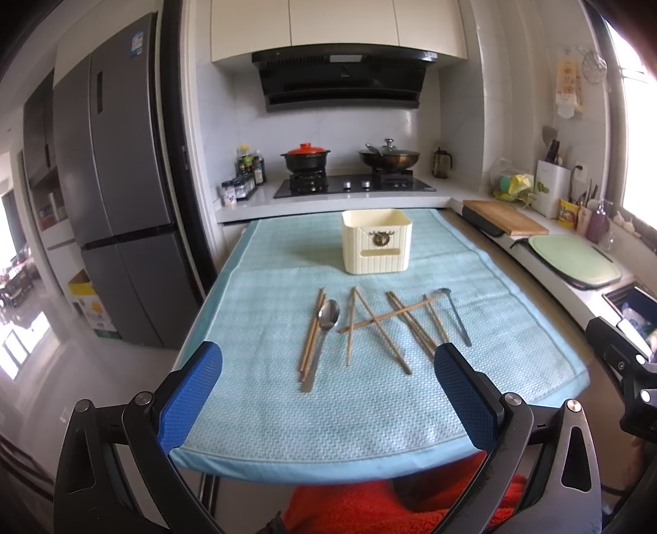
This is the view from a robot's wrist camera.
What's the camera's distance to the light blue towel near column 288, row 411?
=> About 328 mm.
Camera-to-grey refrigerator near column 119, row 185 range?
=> About 837 mm.
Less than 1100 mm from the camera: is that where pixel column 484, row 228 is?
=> Yes.
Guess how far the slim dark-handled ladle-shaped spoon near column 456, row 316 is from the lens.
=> About 470 mm.
